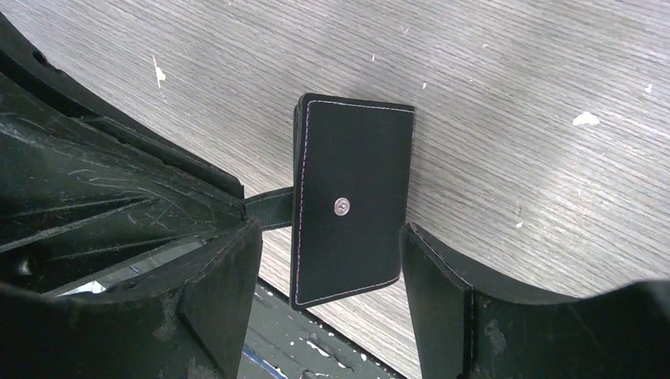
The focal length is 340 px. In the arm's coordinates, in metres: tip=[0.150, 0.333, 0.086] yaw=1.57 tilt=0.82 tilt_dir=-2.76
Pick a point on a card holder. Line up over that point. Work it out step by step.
Card holder: at (352, 133)
Spot straight below the gripper: (347, 219)
Error right in the picture ≈ 0.001 m
Error up in the picture ≈ 0.042 m
Picture right, in the arm's axes = (cos(yaw), sin(yaw)) = (cos(1.57), sin(1.57)) = (0.001, 1.000)
Picture up, in the arm's axes = (-sin(yaw), cos(yaw)) = (-1.000, 0.001)
Move = error right × picture right + error up × picture up = 0.001 × (0.001, 1.000) + 0.042 × (-1.000, 0.001) = (-0.042, 0.001) m
Goal = tip + move = (0.150, 0.333) + (-0.042, 0.001) = (0.108, 0.334) m
Length of the move = √((-0.042)² + 0.001²) = 0.042 m
Lined up before moving (within 0.02 m)? 0.042 ≥ 0.02, so no
